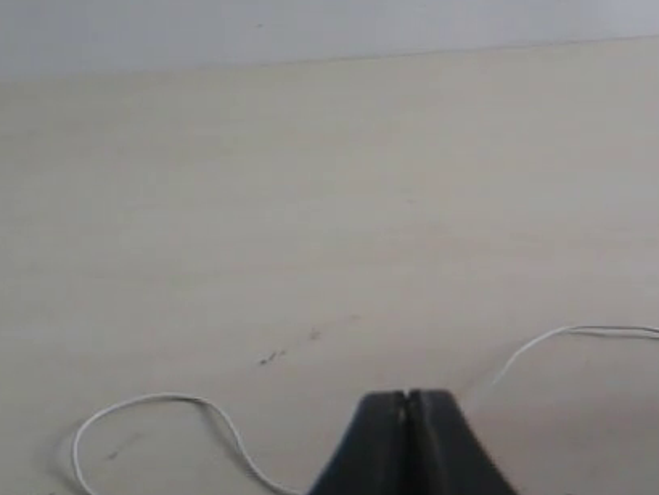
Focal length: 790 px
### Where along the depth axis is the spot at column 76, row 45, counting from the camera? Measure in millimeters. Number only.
668

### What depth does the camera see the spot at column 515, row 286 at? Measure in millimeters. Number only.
416

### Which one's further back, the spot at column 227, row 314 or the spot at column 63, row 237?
spot at column 63, row 237

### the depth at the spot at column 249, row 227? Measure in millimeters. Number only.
483

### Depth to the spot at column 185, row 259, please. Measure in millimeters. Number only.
461

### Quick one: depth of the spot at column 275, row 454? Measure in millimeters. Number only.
341

